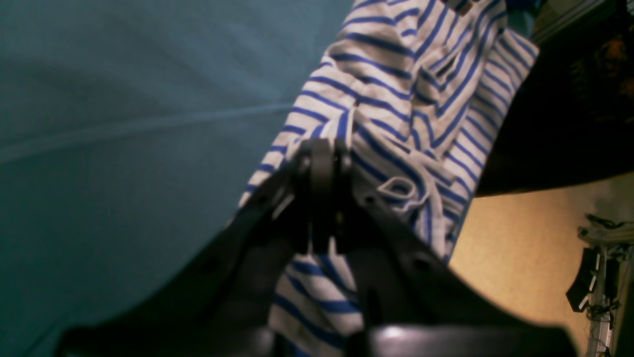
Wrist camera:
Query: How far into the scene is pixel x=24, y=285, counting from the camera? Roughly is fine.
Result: 0.14 m.
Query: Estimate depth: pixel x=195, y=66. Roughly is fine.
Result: 0.20 m.
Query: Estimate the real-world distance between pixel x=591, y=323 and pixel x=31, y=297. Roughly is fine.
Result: 2.19 m.
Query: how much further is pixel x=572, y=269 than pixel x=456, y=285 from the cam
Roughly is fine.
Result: 1.46 m.
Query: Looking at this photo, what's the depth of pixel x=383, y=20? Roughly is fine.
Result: 0.22 m.
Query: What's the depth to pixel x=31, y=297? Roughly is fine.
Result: 0.14 m.
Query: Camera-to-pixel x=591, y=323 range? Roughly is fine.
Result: 1.43 m.
